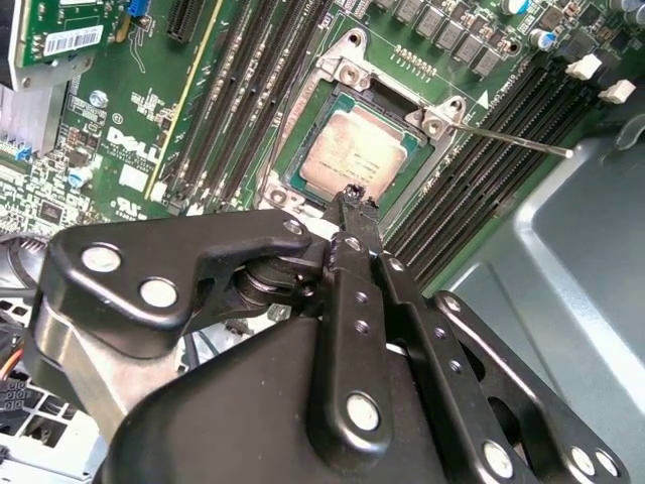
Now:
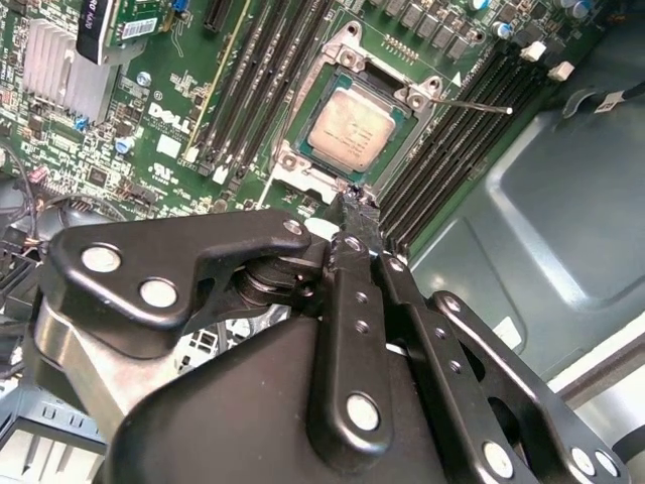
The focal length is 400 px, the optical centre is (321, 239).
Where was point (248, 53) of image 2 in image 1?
[225, 68]
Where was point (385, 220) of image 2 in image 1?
hidden
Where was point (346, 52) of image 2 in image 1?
[346, 67]
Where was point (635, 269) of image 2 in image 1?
out of view
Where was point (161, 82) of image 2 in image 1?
[120, 102]
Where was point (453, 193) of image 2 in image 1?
[474, 232]
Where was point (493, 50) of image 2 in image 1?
[530, 65]
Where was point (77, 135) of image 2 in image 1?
[22, 165]
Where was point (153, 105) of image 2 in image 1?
[112, 130]
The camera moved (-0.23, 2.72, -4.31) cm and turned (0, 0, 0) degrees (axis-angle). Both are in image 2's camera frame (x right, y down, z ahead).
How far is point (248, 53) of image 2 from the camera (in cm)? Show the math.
Match in image 1: (225, 68)
Lens distortion: small
With the camera's turn undone = (225, 68) rotated by (0, 0, 0) degrees = (225, 68)
Shift in x = 225 − 248 = -23 px
Pixels from centre = 225 − 321 = -96 px
Depth = (focal length × move right − pixels from centre × move ahead) ÷ shift = (400 × (-0.23) − (-96) × (-4.31)) ÷ (-23) = (-92 − 413.76) ÷ (-23) = -505.76 ÷ (-23) = 22.0 cm
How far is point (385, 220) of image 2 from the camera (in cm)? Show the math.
Match in image 1: hidden, so can't triangulate
Depth ≈ 27.7 cm
